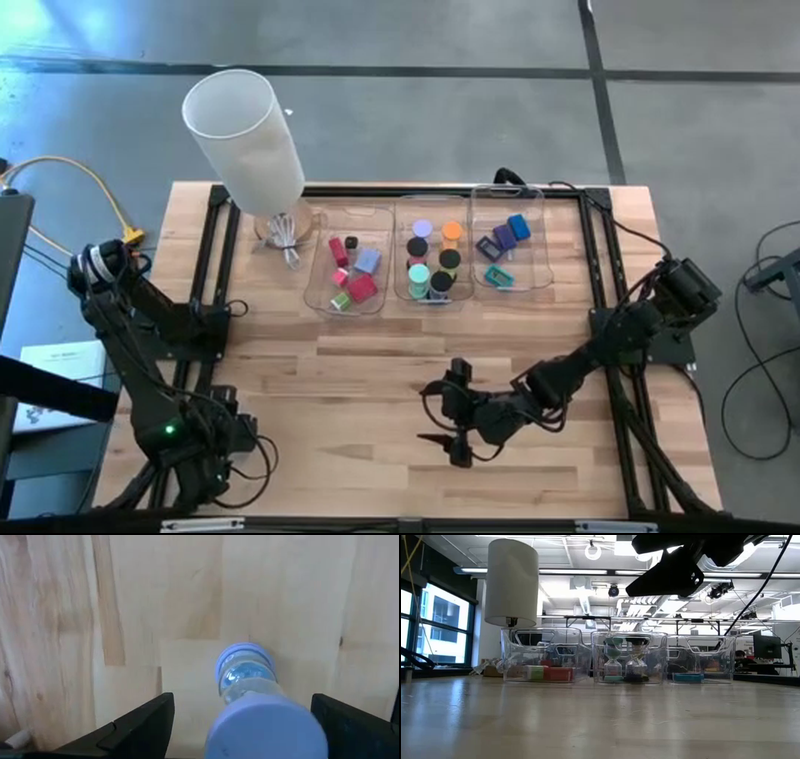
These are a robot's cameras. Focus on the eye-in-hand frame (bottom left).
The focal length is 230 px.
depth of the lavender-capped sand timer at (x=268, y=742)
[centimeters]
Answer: 8
